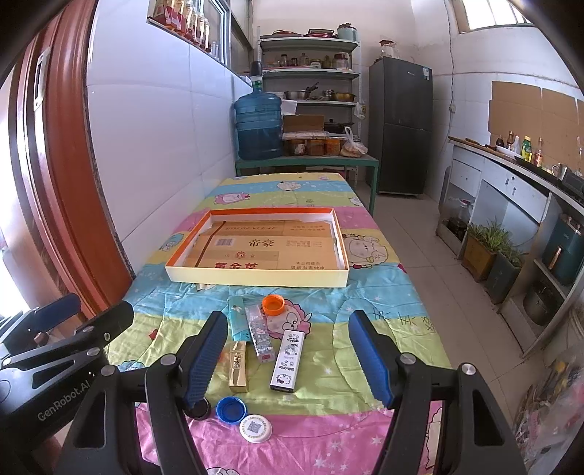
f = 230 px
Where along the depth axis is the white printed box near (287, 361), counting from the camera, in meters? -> The depth is 0.229 m.
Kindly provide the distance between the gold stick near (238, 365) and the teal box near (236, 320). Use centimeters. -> Looks like 7.0 cm.
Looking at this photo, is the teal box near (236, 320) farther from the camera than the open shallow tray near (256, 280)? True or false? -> False
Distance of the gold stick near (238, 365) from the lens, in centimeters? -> About 21.8 cm from the camera.
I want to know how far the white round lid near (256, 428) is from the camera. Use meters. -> Roughly 0.163 m from the viewpoint.
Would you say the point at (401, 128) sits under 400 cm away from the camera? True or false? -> True
